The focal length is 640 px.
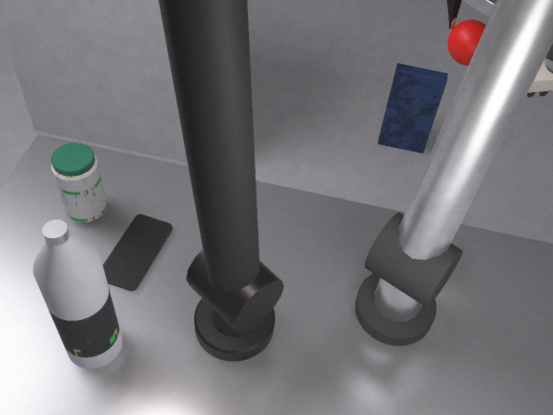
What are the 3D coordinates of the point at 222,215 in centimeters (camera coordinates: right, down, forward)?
(-6.6, 1.0, 78.4)

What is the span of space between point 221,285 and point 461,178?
1.214ft

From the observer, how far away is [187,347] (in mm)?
1072

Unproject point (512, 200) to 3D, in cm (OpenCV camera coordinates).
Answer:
(94.7, -2.8, 251.9)

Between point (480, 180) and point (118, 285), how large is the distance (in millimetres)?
639

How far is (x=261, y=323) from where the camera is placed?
1.068 meters

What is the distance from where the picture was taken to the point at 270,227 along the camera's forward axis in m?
1.241

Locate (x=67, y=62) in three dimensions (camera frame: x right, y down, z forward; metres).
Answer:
(-0.732, -0.507, 2.288)

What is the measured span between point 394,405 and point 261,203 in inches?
18.50

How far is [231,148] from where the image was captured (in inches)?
27.21

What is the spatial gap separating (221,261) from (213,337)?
0.226m

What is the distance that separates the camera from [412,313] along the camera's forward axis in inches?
42.02

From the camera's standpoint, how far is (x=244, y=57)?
2.013 ft

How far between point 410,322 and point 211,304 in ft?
1.146

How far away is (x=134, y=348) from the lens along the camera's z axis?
3.497 ft

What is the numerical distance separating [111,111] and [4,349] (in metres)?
1.499

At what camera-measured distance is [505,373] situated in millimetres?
1069

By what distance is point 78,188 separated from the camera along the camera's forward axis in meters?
1.144
